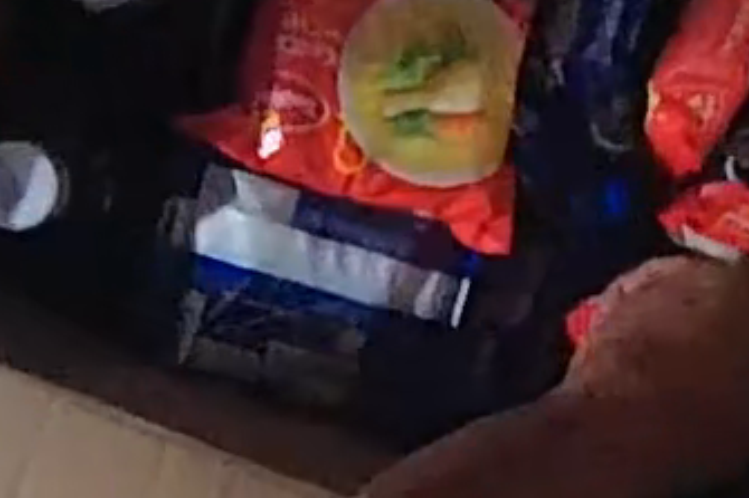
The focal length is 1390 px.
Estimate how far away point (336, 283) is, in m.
0.518
